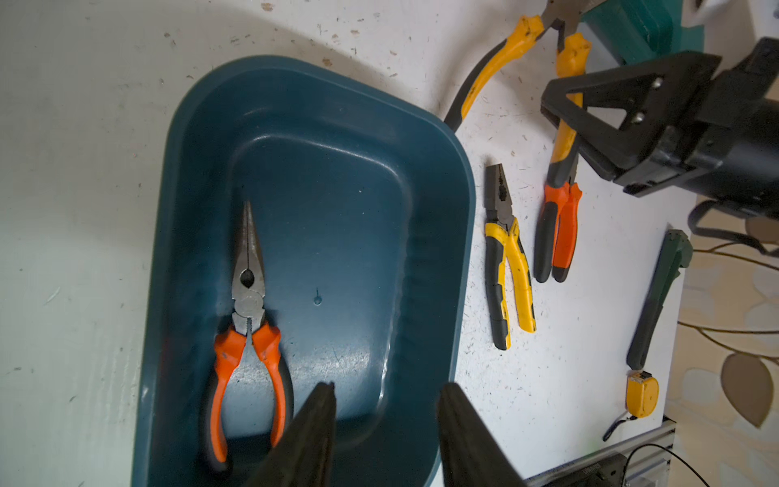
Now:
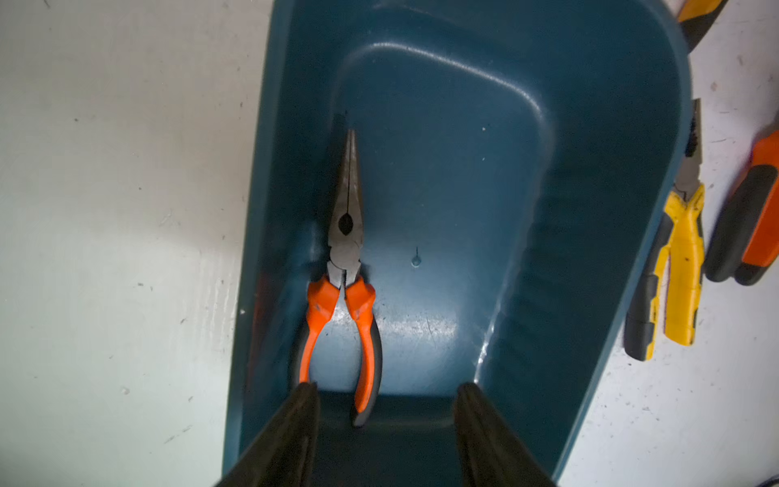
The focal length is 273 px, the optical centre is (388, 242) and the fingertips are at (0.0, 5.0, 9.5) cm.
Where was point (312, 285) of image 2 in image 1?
[218, 337]
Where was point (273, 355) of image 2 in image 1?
[179, 412]
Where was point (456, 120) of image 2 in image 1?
[337, 187]
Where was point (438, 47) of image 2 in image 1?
[316, 136]
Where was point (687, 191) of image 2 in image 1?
[507, 223]
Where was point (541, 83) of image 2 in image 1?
[397, 158]
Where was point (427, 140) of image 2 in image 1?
[315, 203]
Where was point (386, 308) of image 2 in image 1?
[295, 346]
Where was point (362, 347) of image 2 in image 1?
[273, 385]
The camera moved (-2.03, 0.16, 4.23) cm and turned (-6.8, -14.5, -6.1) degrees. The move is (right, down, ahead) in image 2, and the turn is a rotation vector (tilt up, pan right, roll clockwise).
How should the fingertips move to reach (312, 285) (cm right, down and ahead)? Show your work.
Match in image 1: (218, 337)
Lens distortion: small
Without the rotation = (218, 337) rotated by (6.8, 14.5, 6.1) degrees = (300, 281)
Disparity in x = 300 - 312 = -12 px
Pixels from centre = 300 - 388 = -88 px
Depth = (focal length * move right - pixels from centre * move ahead) / disparity = (273 * (-2.03) - (-88) * 4.23) / (-12) = (-554.19 - (-372.24)) / (-12) = -181.95 / (-12) = 15.2 cm
Right of the camera = (x - centre x) * depth / focal length = (312 - 388) * 15.2 / 273 = -4.2 cm
Down from the camera = (y - centre y) * depth / focal length = (285 - 242) * 15.2 / 273 = 2.4 cm
Offset = (right, down, depth) - fingertips = (-4.2, 2.4, 15.2) - (0.0, 5.0, 9.5) = (-4.2, -2.6, 5.7) cm
Would closing now pinch that exact spot? no
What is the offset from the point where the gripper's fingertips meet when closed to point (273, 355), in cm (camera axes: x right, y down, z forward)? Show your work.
Match in image 1: (179, 412)
Lens distortion: small, but non-square pixels can throw off triangulation
Estimated depth ≈ 13.6 cm
Right of the camera ≈ -5.7 cm
Down from the camera ≈ 5.3 cm
Offset = (right, down, depth) - fingertips = (-5.7, 5.3, 13.6) - (0.0, 5.0, 9.5) = (-5.7, 0.3, 4.1) cm
Would closing now pinch that exact spot? no
